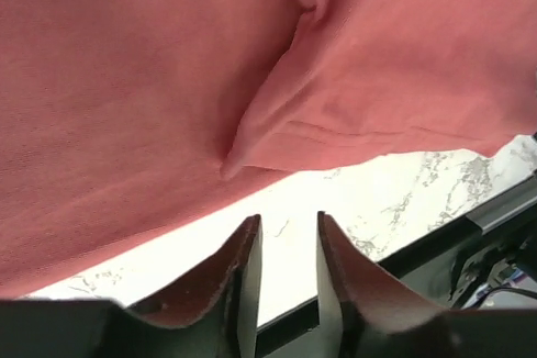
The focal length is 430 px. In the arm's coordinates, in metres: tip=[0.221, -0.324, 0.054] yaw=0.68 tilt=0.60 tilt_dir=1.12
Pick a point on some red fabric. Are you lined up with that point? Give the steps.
Red fabric: at (145, 62)
Spot straight below the gripper: (239, 168)
Offset right in the image ≈ -0.027 m
Offset up in the image ≈ 0.050 m
Image right, in the arm's axes = (cos(yaw), sin(yaw)) = (cos(0.68), sin(0.68)) = (0.778, 0.629)
Image up, in the arm's axes = (-sin(yaw), cos(yaw)) = (-0.629, 0.778)
Move = offset right × image right + offset up × image up = -0.027 × (0.778, 0.629) + 0.050 × (-0.629, 0.778) = (-0.052, 0.022) m
New position = tip + move = (0.221, -0.324) + (-0.052, 0.022) = (0.169, -0.302) m
Distance to move = √((-0.052)² + 0.022²) = 0.056 m
Lined up (within 0.02 m)? 0.056 ≥ 0.02, so no
